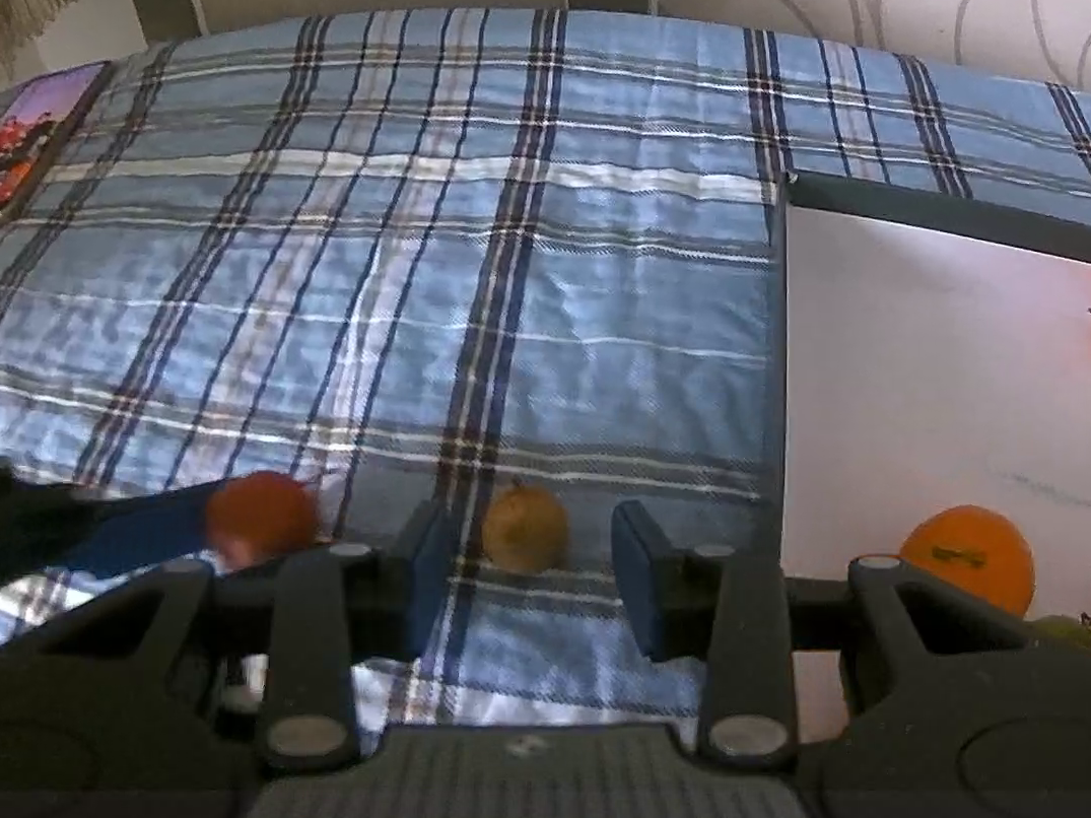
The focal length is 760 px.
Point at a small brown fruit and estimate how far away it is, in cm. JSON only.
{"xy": [526, 524], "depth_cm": 18.4}
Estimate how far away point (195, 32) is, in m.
0.505
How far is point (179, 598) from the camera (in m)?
0.075
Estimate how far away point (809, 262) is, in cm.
24.6
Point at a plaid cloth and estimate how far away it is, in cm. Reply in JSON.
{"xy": [391, 258], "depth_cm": 28.1}
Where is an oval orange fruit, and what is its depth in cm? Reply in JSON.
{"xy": [971, 546], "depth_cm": 14.9}
